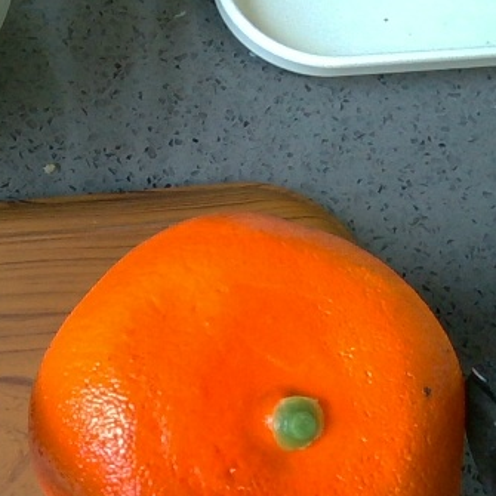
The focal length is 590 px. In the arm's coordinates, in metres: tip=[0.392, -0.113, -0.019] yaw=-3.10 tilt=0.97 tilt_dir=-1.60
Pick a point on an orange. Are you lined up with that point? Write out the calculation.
Orange: at (248, 404)
Where the gripper would land if lowered straight down: (218, 378)
Offset right in the image ≈ 0.001 m
Offset up in the image ≈ -0.008 m
Image right, in the arm's axes = (cos(yaw), sin(yaw)) = (cos(-3.10), sin(-3.10)) = (-0.999, -0.042)
Image up, in the arm's axes = (-sin(yaw), cos(yaw)) = (0.042, -0.999)
Move = offset right × image right + offset up × image up = 0.001 × (-0.999, -0.042) + (-0.008) × (0.042, -0.999) = (-0.001, 0.008) m
New position = tip + move = (0.392, -0.113) + (-0.001, 0.008) = (0.391, -0.105) m
Distance to move = √((-0.001)² + 0.008²) = 0.008 m
Lined up (within 0.02 m)? 0.008 < 0.02, so yes
